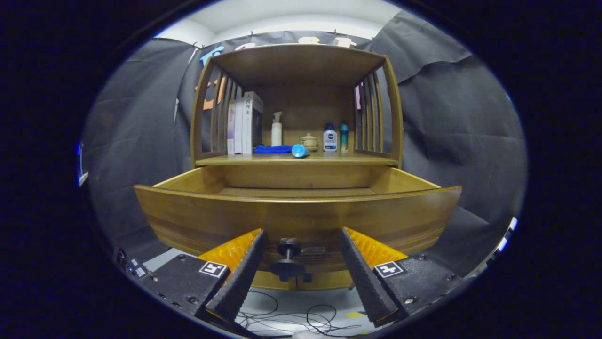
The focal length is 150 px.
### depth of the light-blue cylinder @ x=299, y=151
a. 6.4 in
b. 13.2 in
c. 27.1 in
b

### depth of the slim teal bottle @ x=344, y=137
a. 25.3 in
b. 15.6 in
a

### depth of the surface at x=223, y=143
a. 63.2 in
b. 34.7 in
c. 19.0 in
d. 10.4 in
c

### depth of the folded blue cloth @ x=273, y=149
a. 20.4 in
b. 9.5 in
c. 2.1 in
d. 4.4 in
a

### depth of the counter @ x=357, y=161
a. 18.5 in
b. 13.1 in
b

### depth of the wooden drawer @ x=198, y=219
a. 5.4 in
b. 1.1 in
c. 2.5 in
a

